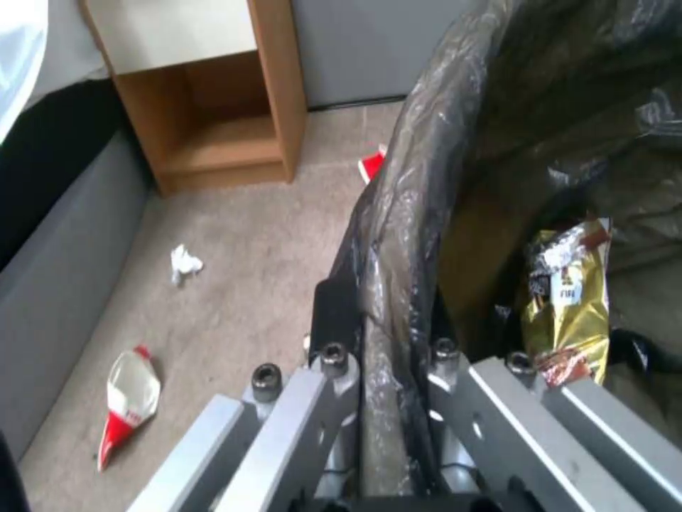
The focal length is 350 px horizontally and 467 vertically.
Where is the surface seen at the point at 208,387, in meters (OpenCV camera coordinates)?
(-0.245, 0.178, 0.652)

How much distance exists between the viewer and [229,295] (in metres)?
0.781

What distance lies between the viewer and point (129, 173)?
94.4 centimetres

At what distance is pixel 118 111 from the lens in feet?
2.996

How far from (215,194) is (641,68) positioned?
39.37 inches

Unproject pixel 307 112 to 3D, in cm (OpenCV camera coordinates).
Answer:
(-11.2, -37.9, 120.0)

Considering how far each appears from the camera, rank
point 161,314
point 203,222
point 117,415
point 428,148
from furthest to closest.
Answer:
point 203,222 > point 161,314 > point 117,415 > point 428,148

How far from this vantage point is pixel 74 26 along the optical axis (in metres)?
0.760

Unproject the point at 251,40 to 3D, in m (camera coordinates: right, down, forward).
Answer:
(-0.203, -0.376, 0.798)

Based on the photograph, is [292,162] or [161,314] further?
[292,162]

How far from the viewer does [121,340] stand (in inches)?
29.90

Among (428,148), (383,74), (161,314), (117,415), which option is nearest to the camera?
(428,148)

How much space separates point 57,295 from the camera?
0.710 meters

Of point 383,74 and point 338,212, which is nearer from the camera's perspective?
point 338,212

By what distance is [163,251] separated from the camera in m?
0.911

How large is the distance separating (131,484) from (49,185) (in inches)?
19.22

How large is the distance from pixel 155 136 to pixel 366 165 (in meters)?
0.614

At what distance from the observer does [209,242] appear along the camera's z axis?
903 millimetres

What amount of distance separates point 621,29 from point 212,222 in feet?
3.042

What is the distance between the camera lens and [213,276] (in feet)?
2.724

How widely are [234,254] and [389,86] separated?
2.182 feet

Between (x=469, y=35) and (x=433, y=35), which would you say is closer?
(x=469, y=35)

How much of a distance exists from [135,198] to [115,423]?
0.534 metres
